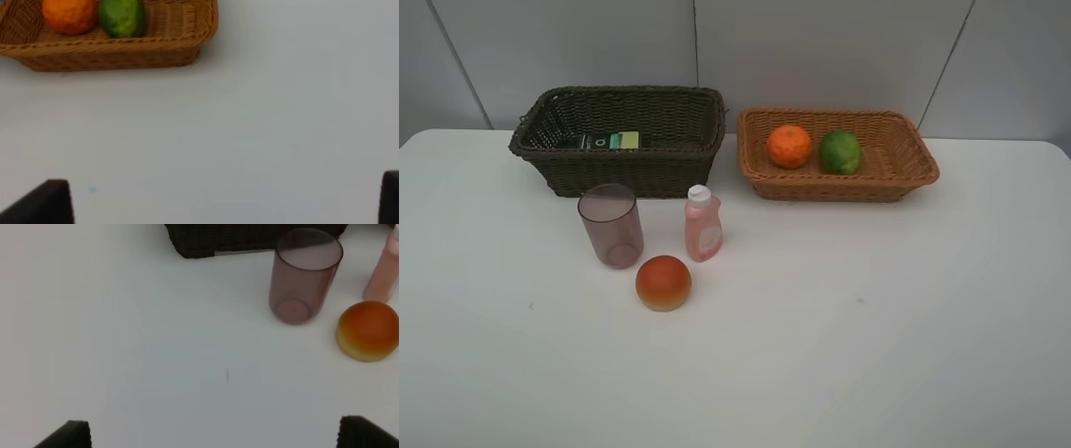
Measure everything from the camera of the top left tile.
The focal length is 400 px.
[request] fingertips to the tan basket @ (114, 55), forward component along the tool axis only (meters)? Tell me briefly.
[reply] Roughly 0.379 meters ahead of the tips.
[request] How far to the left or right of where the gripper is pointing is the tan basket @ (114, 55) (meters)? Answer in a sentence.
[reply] My estimate is 0.124 meters to the left.
